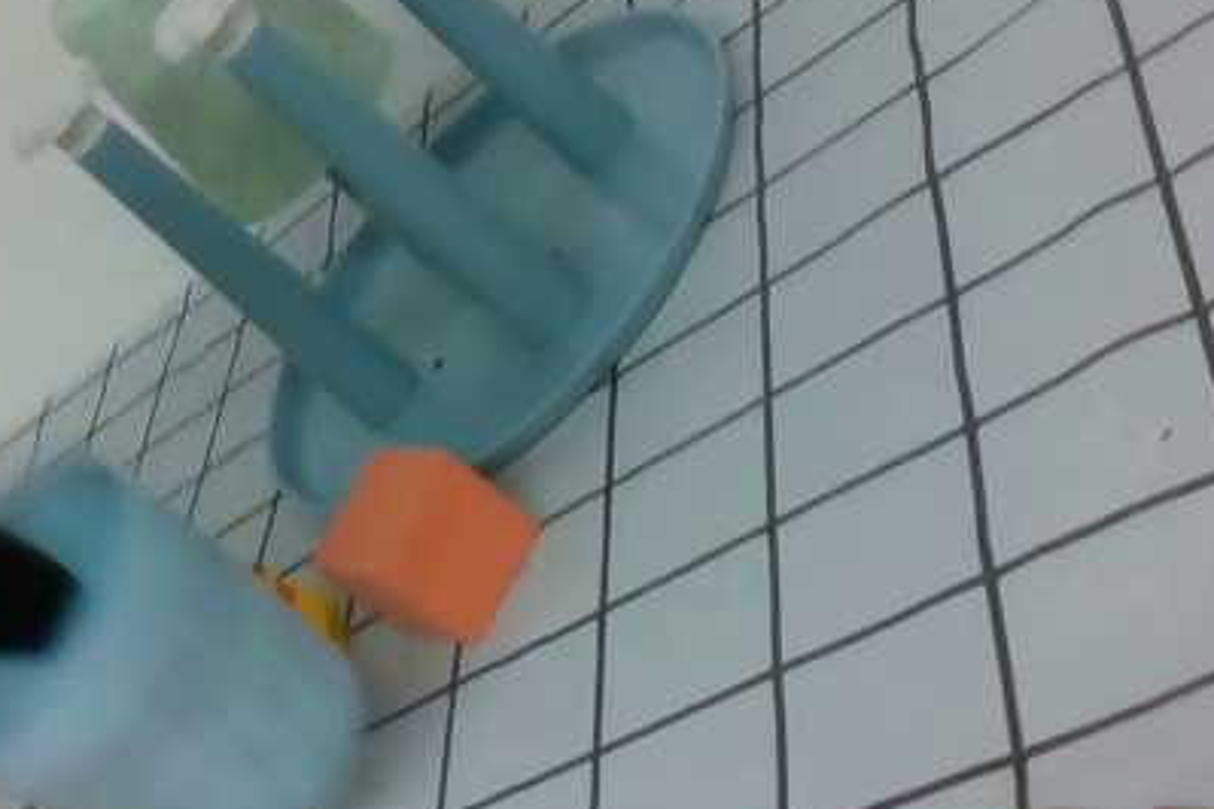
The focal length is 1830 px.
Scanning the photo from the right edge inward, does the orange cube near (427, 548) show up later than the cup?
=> no
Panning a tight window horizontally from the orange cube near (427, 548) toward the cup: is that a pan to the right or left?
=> left
